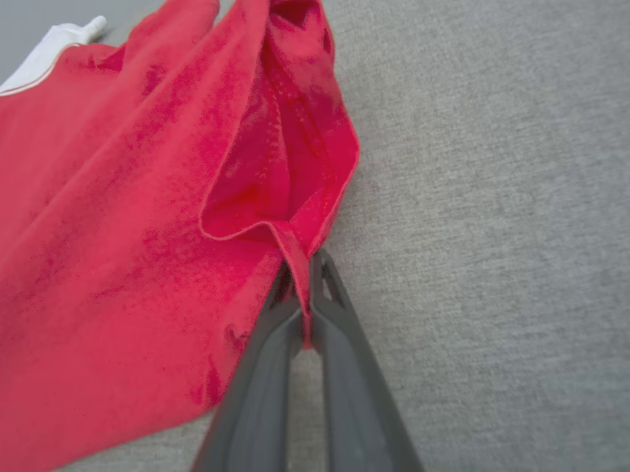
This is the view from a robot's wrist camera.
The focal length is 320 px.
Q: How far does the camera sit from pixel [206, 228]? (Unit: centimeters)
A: 12 centimeters
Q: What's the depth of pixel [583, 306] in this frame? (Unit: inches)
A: 4 inches
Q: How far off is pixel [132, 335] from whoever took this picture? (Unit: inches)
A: 5 inches
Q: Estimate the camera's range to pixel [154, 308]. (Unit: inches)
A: 5 inches
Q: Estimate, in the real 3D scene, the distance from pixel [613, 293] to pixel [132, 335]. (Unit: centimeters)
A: 16 centimeters
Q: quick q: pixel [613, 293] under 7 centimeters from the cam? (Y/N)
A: N
